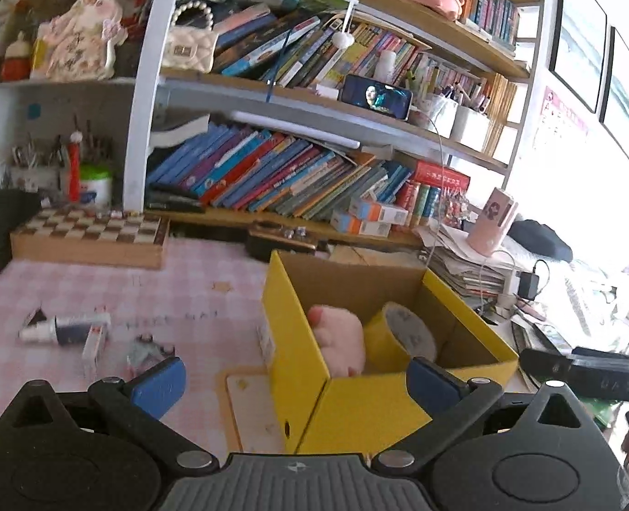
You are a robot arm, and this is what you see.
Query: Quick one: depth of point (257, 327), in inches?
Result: Roughly 17.4 inches
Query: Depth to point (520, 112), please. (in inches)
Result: Roughly 32.9 inches
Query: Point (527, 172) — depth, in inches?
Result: Roughly 50.1 inches
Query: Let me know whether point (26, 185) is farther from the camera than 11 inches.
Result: Yes
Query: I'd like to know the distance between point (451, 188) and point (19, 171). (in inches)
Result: Roughly 45.3 inches
